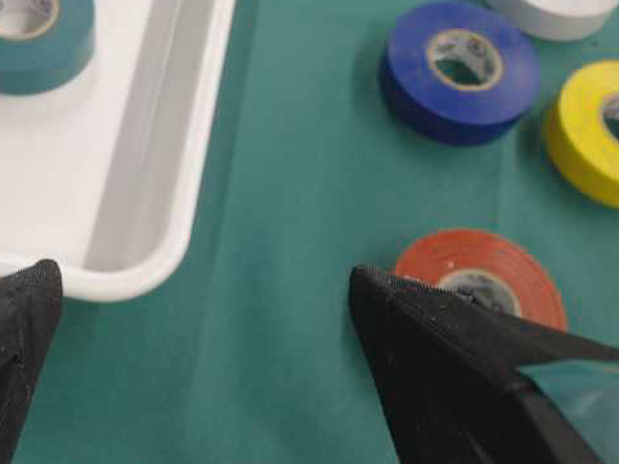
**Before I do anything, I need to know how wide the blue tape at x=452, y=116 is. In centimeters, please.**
Roughly 7.3 cm

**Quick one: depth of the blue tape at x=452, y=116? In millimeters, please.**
Roughly 375 mm

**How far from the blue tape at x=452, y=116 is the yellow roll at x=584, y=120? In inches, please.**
Roughly 2.6 in

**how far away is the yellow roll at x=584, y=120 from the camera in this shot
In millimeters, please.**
Roughly 381 mm

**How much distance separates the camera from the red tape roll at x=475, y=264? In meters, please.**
Roughly 0.342 m

